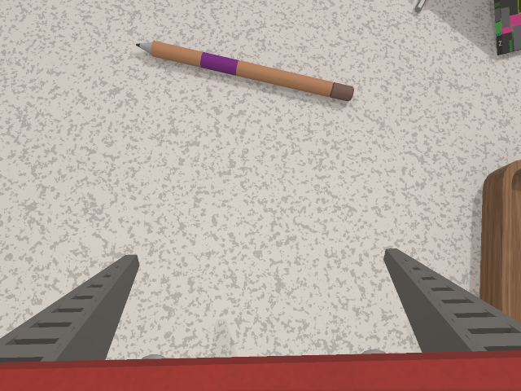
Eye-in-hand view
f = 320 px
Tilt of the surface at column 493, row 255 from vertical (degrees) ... 0 degrees
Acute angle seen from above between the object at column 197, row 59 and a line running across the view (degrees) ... 12 degrees
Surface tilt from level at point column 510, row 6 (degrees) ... 28 degrees
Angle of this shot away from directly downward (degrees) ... 17 degrees
